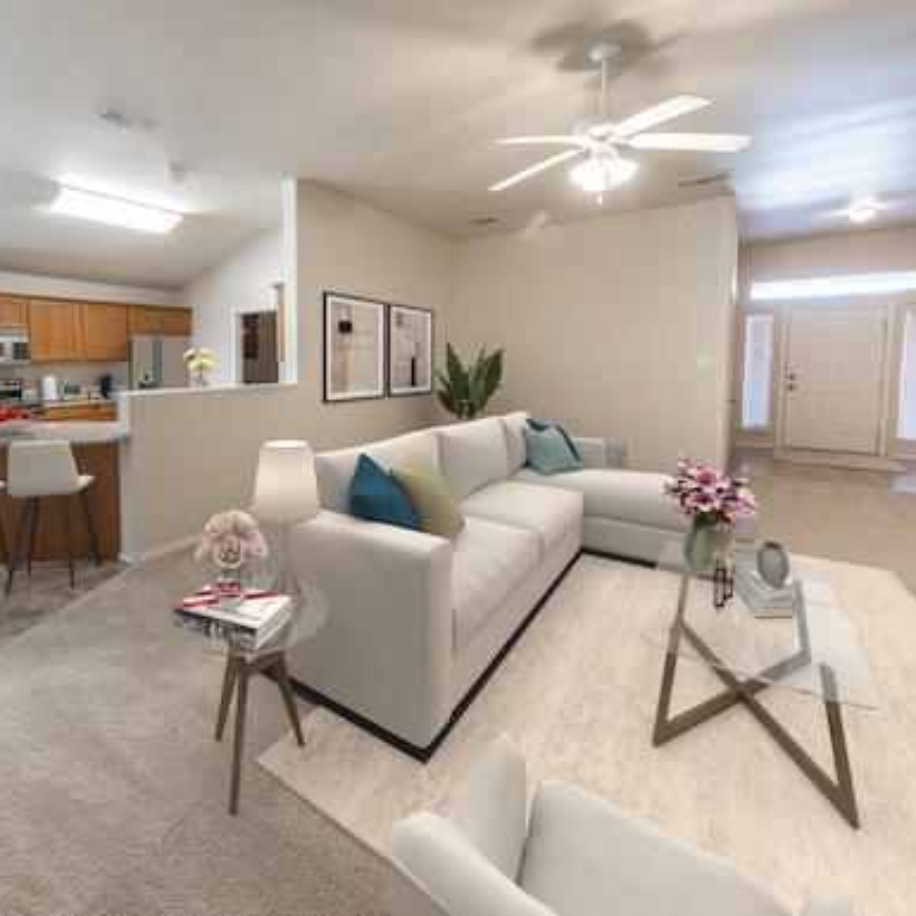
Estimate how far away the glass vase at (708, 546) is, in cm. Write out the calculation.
Endpoints: (704, 523), (704, 576)
Physical size ~ 21.4 cm
Size in the image = 576 - 523 = 53 px
Focal length ~ 580 px
Depth = focal length * physical size / size in the image = 580 * 21.4 / 53 = 234.2 cm
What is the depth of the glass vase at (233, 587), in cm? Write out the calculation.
Endpoints: (235, 565), (234, 613)
Physical size ~ 15.3 cm
Size in the image = sqrt((235 - 234)**2 + (613 - 565)**2) = 48 px
Depth = focal length * physical size / size in the image = 580 * 15.3 / 48 = 184.9 cm
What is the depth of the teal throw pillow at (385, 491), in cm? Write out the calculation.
Endpoints: (367, 454), (367, 522)
Physical size ~ 27.5 cm
Size in the image = 522 - 454 = 68 px
Depth = focal length * physical size / size in the image = 580 * 27.5 / 68 = 234.6 cm
